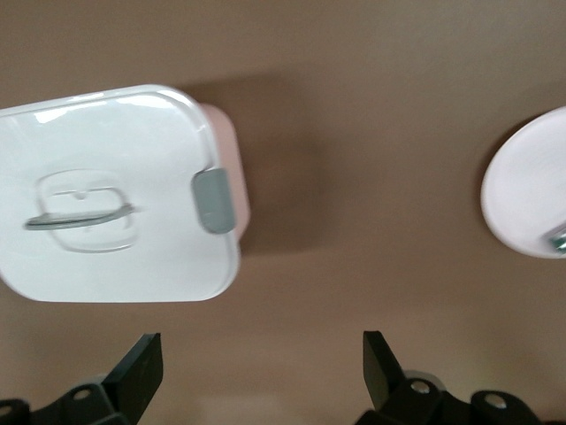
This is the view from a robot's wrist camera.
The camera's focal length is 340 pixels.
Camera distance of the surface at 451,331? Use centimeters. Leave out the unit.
51.4
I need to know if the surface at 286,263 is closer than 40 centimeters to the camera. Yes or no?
No.
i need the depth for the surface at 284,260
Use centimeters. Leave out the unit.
53.0
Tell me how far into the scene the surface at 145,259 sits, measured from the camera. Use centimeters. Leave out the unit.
38.8
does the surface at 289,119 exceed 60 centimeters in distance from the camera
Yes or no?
No.
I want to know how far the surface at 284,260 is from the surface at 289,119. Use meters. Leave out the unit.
0.211
